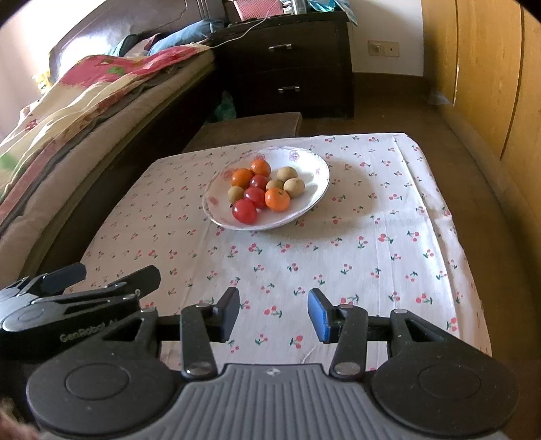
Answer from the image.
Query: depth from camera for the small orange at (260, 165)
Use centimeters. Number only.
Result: 37.8
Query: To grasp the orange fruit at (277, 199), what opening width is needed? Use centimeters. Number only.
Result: 3.3
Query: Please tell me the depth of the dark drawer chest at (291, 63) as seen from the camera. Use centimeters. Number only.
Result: 87.2
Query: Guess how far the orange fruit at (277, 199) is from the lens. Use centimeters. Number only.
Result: 32.8
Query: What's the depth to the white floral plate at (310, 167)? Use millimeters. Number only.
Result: 374
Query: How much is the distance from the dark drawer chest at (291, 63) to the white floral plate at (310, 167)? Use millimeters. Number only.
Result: 787
